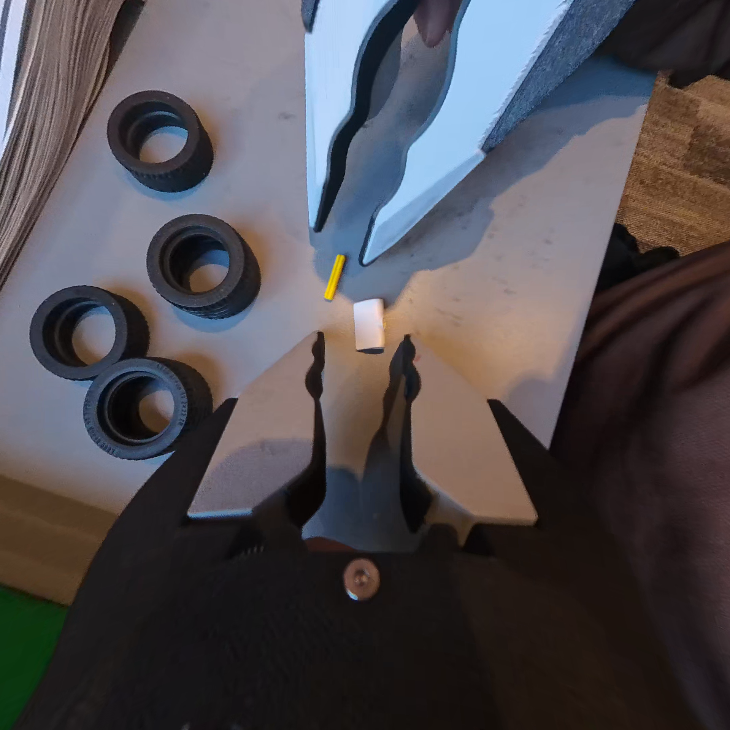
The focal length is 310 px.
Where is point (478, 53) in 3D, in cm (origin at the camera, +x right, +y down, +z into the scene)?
(3.4, -9.3, 9.1)

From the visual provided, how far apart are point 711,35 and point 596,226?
95 mm

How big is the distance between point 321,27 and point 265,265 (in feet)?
0.294

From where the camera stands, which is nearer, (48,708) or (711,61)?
(48,708)

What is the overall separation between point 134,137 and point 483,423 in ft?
0.673

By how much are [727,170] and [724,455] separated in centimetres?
140.4

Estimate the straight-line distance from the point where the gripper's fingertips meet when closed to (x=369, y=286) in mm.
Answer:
26

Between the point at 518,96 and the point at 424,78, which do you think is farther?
the point at 424,78

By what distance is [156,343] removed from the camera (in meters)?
0.150

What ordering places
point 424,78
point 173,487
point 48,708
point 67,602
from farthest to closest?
point 424,78 > point 67,602 > point 173,487 > point 48,708

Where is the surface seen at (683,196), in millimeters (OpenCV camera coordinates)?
(953, -504, 916)

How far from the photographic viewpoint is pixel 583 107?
0.561 ft

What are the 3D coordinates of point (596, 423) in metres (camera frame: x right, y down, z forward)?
(0.121, 0.031, 0.160)

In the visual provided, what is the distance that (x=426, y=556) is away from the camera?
53 millimetres

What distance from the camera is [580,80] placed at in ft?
0.564

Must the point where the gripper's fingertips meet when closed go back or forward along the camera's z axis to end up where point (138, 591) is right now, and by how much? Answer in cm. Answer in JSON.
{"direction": "back", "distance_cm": 10.1}

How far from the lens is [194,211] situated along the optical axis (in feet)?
0.510

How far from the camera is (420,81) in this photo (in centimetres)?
16.7

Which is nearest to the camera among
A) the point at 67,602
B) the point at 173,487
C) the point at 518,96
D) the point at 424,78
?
the point at 173,487

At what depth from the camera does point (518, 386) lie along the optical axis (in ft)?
0.521

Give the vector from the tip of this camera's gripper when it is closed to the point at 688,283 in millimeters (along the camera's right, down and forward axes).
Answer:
(187, -32, 24)

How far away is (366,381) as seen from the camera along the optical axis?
6.09 inches

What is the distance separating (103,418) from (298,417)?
9.9 cm

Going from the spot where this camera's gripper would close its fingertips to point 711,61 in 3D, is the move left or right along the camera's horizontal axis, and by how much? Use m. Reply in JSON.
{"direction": "right", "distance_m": 0.177}

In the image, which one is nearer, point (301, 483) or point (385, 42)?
point (301, 483)

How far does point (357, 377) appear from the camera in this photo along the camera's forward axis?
6.09 inches

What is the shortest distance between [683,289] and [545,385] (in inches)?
4.11
